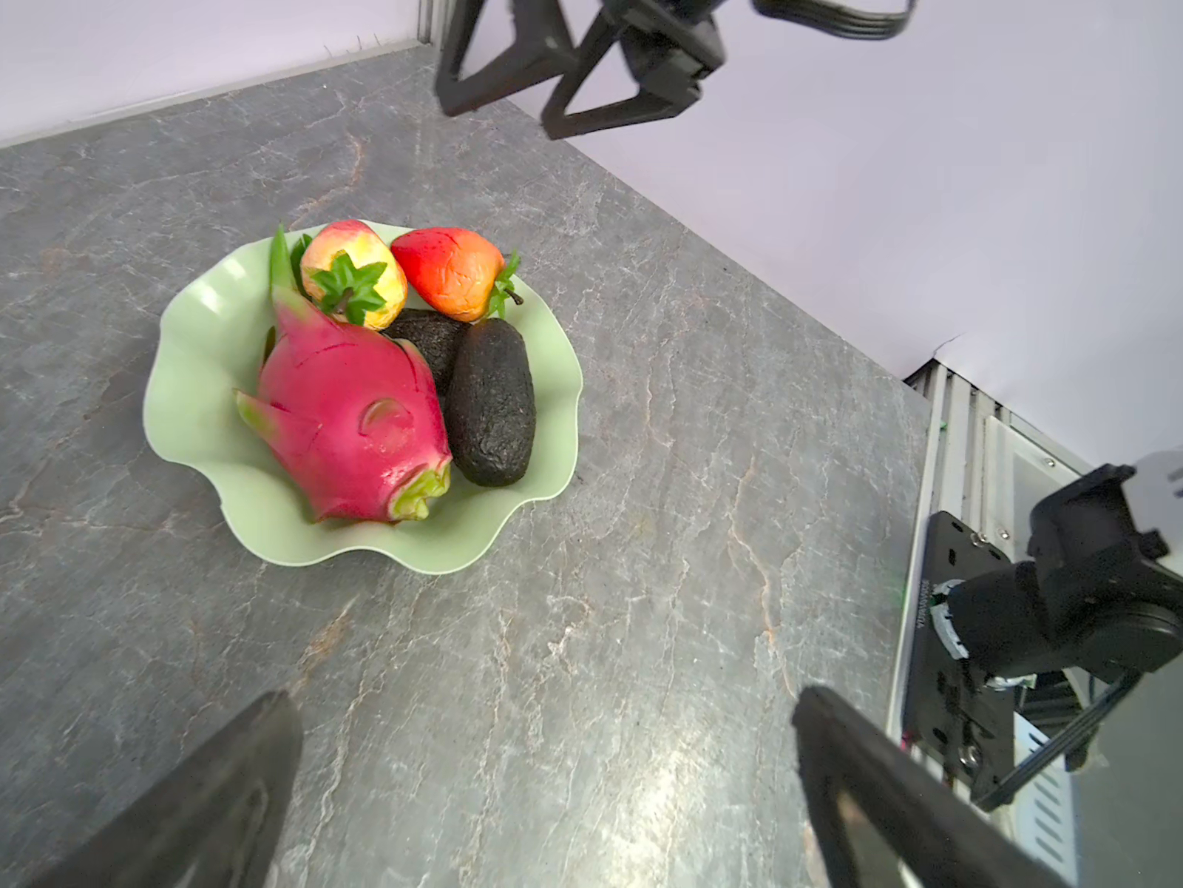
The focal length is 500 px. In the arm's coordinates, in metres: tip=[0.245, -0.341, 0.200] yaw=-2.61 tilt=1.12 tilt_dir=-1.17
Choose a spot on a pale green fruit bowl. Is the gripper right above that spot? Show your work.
Pale green fruit bowl: pixel (204, 360)
Going straight down, the gripper lands at: (432, 792)
Error right in the picture ≈ -0.142 m
Error up in the picture ≈ 0.171 m
Picture right, in the arm's axes = (cos(yaw), sin(yaw)) = (cos(-2.61), sin(-2.61)) = (-0.862, -0.507)
Picture up, in the arm's axes = (-sin(yaw), cos(yaw)) = (0.507, -0.862)
Move = error right * picture right + error up * picture up = -0.142 * (-0.862, -0.507) + 0.171 * (0.507, -0.862) = (0.209, -0.075) m
Goal = tip + move = (0.245, -0.341) + (0.209, -0.075) = (0.454, -0.416) m
Length of the move = sqrt(0.209^2 + (-0.075)^2) = 0.222 m
Lined up (within 0.02 m)? 0.222 >= 0.02, so no
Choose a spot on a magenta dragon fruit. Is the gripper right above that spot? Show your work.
Magenta dragon fruit: pixel (348, 416)
Going straight down, the gripper lands at: (432, 792)
Error right in the picture ≈ -0.061 m
Error up in the picture ≈ 0.129 m
Picture right, in the arm's axes = (cos(yaw), sin(yaw)) = (cos(-2.61), sin(-2.61)) = (-0.862, -0.507)
Picture up, in the arm's axes = (-sin(yaw), cos(yaw)) = (0.507, -0.862)
Move = error right * picture right + error up * picture up = -0.061 * (-0.862, -0.507) + 0.129 * (0.507, -0.862) = (0.118, -0.080) m
Goal = tip + move = (0.245, -0.341) + (0.118, -0.080) = (0.363, -0.421) m
Length of the move = sqrt(0.118^2 + (-0.080)^2) = 0.143 m
Lined up (within 0.02 m)? 0.143 >= 0.02, so no
